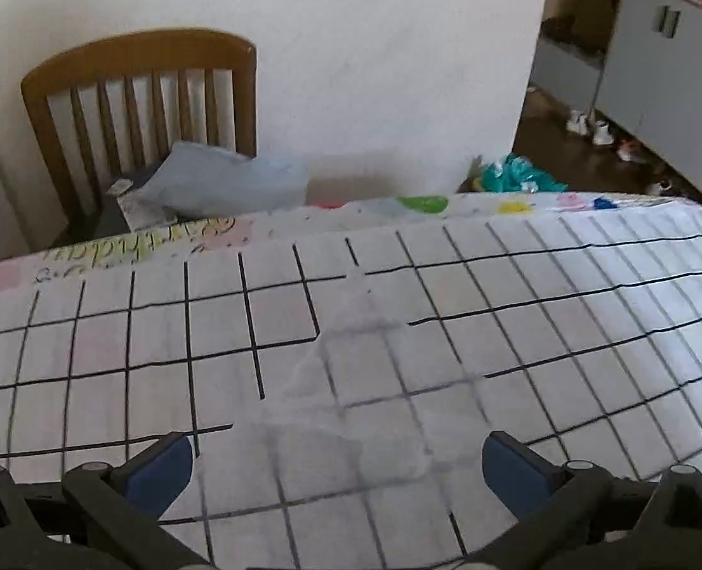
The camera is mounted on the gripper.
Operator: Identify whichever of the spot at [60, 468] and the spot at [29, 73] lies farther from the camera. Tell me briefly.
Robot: That's the spot at [29, 73].
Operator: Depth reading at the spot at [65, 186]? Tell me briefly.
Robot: About 84.7 cm.
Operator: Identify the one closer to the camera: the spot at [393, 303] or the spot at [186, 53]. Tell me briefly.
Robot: The spot at [393, 303] is nearer.
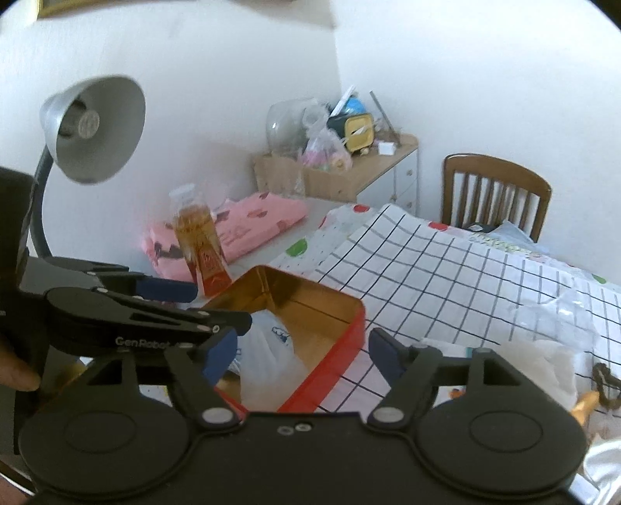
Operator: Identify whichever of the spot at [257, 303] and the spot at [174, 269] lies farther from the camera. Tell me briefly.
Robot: That's the spot at [174, 269].
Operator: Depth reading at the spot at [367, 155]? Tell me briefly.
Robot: About 96.9 cm.
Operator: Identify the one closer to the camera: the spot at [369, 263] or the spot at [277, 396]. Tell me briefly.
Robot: The spot at [277, 396] is nearer.
